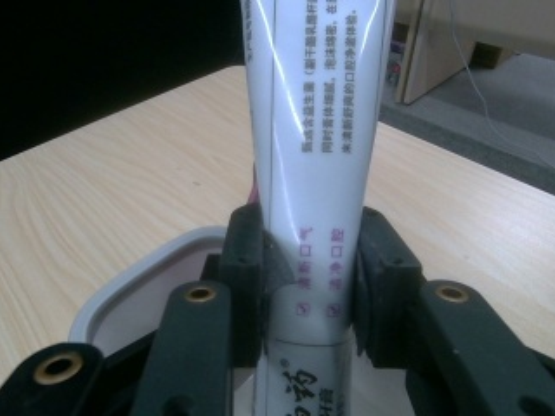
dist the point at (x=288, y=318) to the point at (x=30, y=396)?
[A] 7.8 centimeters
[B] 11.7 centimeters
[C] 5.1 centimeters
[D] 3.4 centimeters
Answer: [C] 5.1 centimeters
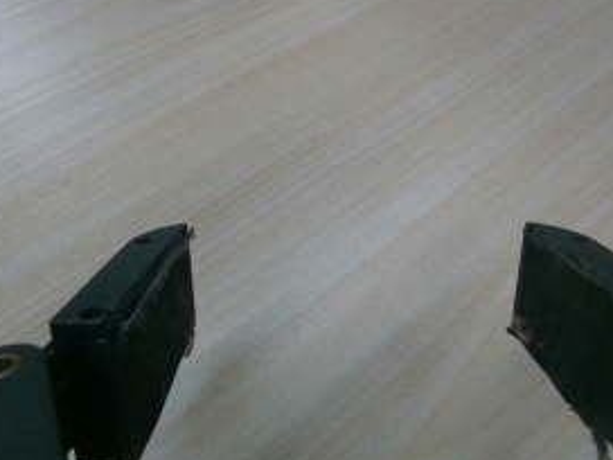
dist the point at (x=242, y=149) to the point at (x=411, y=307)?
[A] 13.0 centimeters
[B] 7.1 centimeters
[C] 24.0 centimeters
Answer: [B] 7.1 centimeters
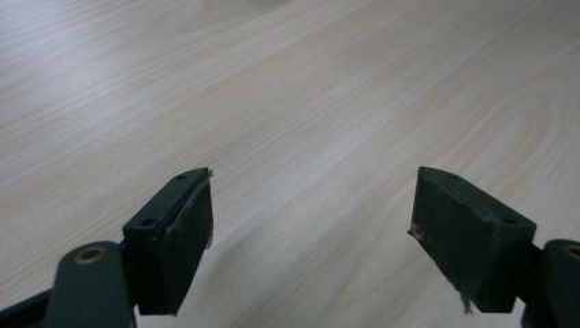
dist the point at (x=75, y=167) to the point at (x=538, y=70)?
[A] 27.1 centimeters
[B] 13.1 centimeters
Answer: [A] 27.1 centimeters
